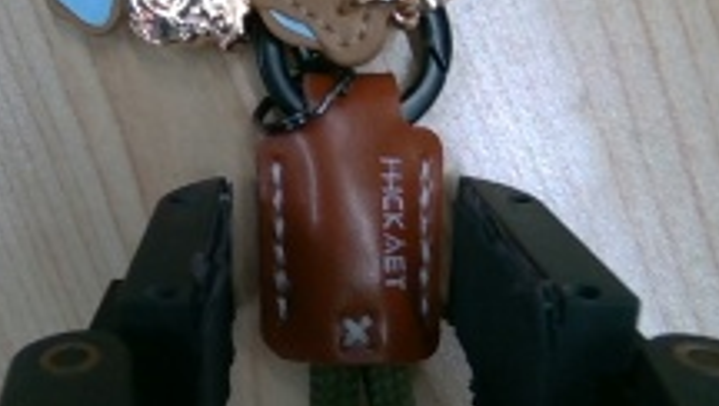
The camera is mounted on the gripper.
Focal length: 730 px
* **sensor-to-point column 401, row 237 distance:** 9 centimeters.
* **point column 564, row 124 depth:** 11 centimeters.
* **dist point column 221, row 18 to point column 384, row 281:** 4 centimeters.
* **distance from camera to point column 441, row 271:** 9 centimeters.
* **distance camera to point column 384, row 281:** 9 centimeters.
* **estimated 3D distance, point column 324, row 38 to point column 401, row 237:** 3 centimeters.
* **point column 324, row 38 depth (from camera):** 9 centimeters.
